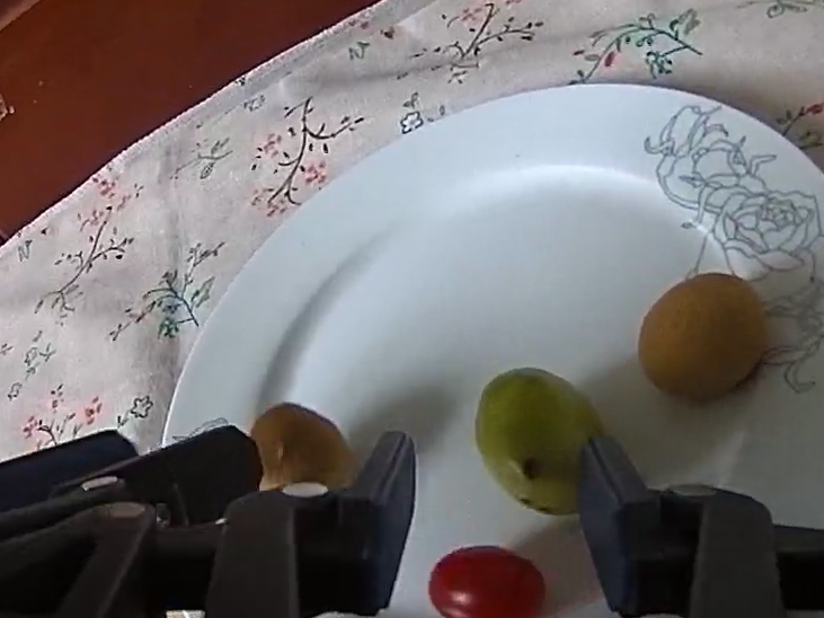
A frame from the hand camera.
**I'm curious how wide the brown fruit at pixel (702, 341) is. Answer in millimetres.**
Roughly 30 mm.

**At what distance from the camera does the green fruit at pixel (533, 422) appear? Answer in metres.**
Roughly 0.179 m.

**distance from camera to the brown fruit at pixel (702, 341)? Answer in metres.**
Roughly 0.180 m.

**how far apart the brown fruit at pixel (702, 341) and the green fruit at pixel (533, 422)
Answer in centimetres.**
Roughly 4.1 cm.

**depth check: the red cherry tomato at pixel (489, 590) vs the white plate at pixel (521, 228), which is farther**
The white plate.

